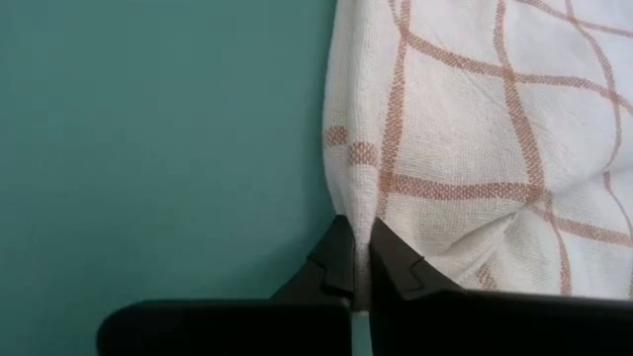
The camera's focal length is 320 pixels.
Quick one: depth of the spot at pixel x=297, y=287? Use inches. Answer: That's 2.5 inches.
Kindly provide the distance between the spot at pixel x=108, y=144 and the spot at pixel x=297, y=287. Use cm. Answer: Around 6.9 centimeters, point to point.
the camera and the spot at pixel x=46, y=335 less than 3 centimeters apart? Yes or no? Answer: No
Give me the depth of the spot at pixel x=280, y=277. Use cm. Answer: The depth is 10.7 centimeters.
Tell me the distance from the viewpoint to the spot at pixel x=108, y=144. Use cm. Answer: Somewhere near 9.0 centimeters.
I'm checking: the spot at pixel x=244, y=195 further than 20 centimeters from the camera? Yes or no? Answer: No
